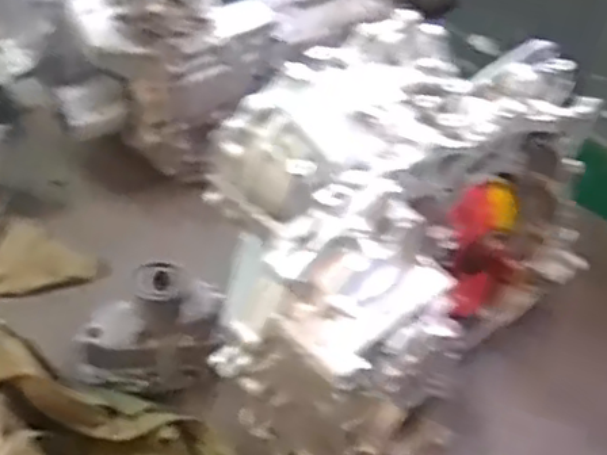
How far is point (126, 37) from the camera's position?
1.17 meters

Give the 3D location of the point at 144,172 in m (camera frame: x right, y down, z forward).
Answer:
(-0.254, -0.087, 1.300)

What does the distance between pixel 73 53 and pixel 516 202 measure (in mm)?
651

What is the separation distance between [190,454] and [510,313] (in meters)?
0.46

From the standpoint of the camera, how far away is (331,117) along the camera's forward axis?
821 millimetres

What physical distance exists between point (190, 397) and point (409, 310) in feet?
1.29

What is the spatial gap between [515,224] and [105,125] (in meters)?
0.62

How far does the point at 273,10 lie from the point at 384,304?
70.7cm

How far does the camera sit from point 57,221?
52.07 inches

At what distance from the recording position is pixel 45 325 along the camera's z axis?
111.1 cm

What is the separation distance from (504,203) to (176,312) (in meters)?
0.42

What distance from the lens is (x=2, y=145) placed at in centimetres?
127.3

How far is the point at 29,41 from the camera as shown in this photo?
4.233 ft

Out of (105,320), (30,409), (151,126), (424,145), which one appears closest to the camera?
(424,145)

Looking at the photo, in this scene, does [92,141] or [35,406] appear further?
[92,141]

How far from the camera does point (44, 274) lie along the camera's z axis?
116.0cm

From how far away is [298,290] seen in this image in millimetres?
747

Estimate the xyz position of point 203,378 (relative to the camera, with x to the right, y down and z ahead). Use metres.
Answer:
(-0.124, 0.187, 1.027)

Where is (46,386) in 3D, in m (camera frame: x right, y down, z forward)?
(-0.290, 0.179, 0.925)

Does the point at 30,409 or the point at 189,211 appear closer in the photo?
the point at 30,409

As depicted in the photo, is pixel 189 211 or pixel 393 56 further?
pixel 189 211

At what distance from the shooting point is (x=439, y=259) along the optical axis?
0.78 meters

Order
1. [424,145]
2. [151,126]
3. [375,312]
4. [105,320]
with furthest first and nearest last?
1. [151,126]
2. [105,320]
3. [424,145]
4. [375,312]
